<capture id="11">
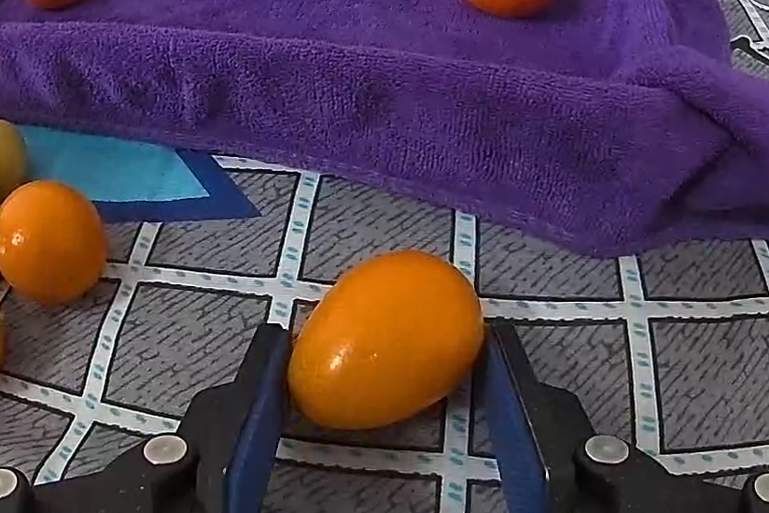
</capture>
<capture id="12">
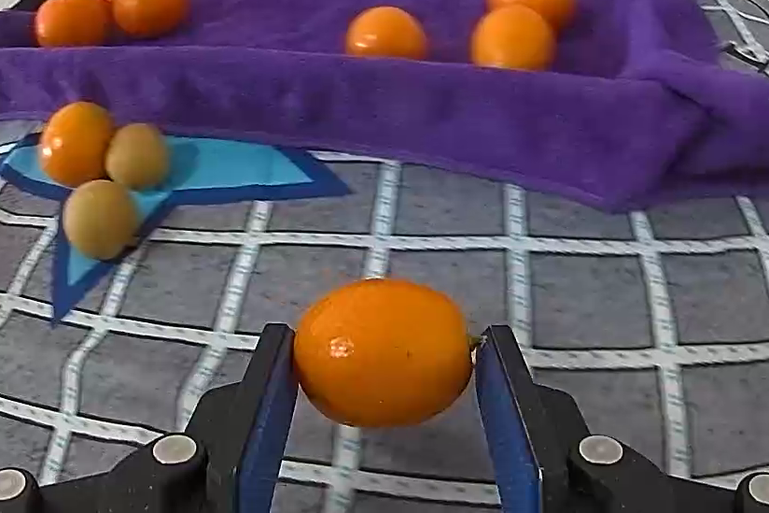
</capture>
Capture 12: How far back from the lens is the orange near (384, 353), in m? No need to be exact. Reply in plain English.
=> Depth: 0.10m.
